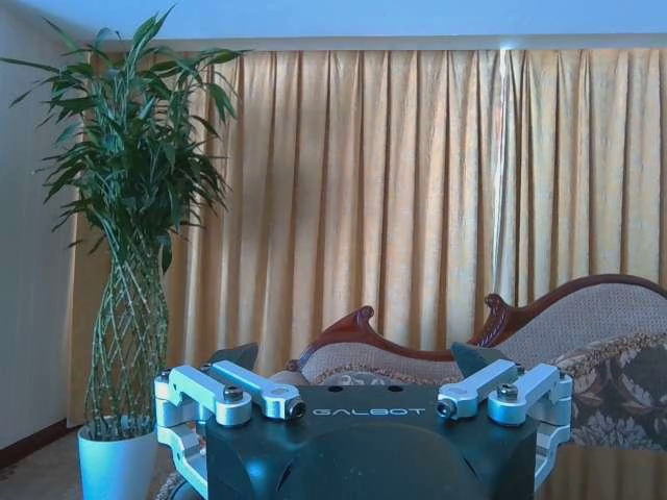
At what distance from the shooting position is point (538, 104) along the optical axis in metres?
2.359

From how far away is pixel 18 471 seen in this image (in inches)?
79.96

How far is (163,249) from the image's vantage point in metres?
1.969

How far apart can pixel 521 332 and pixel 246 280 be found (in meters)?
1.513

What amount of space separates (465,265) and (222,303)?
1426mm

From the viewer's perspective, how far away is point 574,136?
2.342 m

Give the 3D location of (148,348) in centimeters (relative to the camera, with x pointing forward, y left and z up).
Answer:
(177.7, 81.3, -40.5)

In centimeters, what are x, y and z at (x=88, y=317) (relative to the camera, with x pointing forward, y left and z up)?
(249.0, 151.0, -37.7)

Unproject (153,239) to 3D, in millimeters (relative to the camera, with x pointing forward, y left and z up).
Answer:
(1796, 797, 72)

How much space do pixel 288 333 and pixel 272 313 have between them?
0.509 feet

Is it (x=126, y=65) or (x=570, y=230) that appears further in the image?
(x=570, y=230)

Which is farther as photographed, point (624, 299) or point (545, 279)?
point (545, 279)

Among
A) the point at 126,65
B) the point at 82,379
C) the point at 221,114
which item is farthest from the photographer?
the point at 82,379

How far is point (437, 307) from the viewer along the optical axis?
2.343 meters

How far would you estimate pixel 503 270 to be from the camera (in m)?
2.309

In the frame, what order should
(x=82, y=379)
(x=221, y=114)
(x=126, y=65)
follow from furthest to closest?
(x=82, y=379) → (x=221, y=114) → (x=126, y=65)

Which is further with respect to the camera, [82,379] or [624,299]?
[82,379]

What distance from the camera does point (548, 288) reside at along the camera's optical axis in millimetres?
2318

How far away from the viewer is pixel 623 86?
91.67 inches

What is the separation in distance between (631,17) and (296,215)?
1921 millimetres

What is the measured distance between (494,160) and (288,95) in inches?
50.09

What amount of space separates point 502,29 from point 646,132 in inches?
41.08

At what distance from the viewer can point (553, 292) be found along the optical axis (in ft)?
5.933
